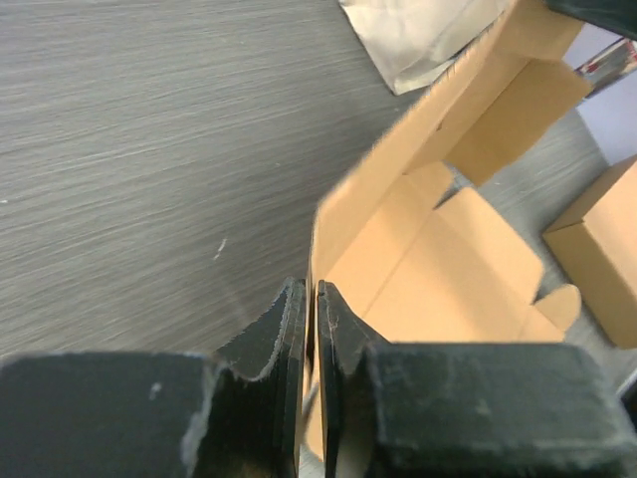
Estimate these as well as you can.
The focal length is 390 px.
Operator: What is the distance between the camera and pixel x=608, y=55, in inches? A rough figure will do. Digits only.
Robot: 22
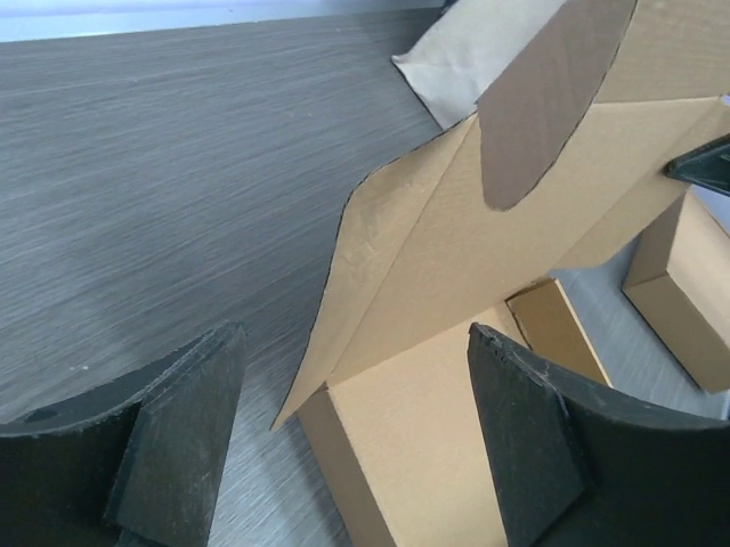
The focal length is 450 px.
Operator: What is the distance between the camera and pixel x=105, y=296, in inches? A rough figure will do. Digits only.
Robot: 11
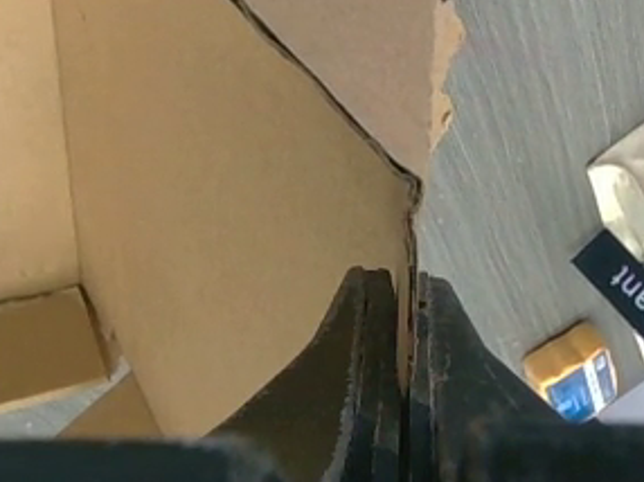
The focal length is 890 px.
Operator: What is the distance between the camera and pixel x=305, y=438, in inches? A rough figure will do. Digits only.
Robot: 3
